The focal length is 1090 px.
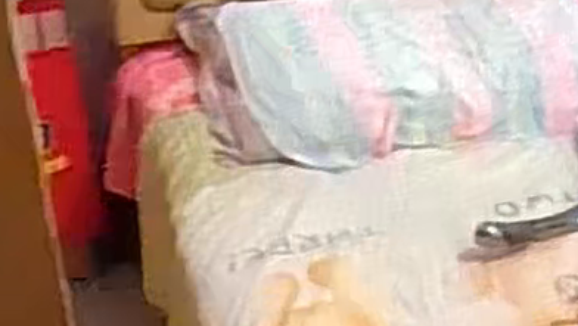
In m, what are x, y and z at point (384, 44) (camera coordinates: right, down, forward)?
(0.161, -0.200, 1.850)

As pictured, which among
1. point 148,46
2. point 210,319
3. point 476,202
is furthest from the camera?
point 148,46

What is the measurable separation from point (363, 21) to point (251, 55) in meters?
0.266

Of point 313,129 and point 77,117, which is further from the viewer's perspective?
point 77,117

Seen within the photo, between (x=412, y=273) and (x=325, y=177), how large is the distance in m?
0.249

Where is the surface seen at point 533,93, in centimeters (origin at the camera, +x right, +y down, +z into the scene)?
(40.3, -11.5, 178.4)

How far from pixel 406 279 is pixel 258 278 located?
19.7 centimetres

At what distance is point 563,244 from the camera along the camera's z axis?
1509 millimetres

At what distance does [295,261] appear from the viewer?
1479 mm

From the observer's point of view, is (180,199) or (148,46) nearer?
(180,199)

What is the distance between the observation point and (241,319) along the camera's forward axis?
4.576 ft

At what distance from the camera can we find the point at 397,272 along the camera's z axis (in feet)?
4.790

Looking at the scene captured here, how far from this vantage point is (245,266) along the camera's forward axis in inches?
58.25

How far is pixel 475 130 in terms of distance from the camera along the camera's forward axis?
1708 mm

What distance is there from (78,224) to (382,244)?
2.427 ft

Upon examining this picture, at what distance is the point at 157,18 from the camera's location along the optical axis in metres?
1.959

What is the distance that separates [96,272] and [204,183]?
1.639ft

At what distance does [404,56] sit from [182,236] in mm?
511

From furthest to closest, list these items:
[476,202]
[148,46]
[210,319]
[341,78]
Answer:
[148,46], [341,78], [476,202], [210,319]

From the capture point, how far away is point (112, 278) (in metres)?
2.056

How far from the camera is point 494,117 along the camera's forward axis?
1731 mm

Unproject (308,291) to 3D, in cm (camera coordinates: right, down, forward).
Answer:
(2.6, 16.9, 143.1)

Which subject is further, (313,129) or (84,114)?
(84,114)
